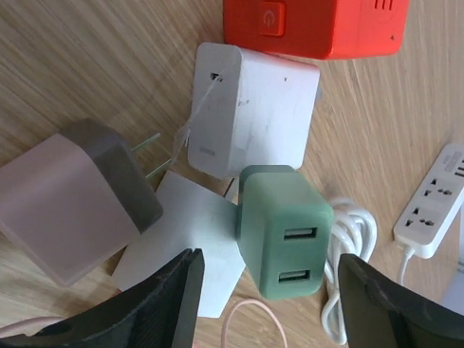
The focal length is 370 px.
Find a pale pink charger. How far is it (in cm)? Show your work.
Location: (54, 221)
Opposite edges: (12, 241), (132, 155)
Span in the image = √((132 - 12)² + (241 - 155)²) = 148 px
True span ≈ 4.3 cm
Distance from the camera = focal length · true span / span in the image = 370 · 4.3 / 148 = 10.8 cm
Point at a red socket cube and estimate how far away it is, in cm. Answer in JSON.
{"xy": [315, 15], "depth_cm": 13.2}
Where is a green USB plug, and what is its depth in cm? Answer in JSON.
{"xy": [282, 231], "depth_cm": 12.7}
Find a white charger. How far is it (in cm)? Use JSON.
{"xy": [250, 107], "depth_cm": 15.6}
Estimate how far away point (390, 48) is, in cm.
16.5
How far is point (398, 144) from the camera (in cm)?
36.7
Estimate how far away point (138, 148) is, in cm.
15.4
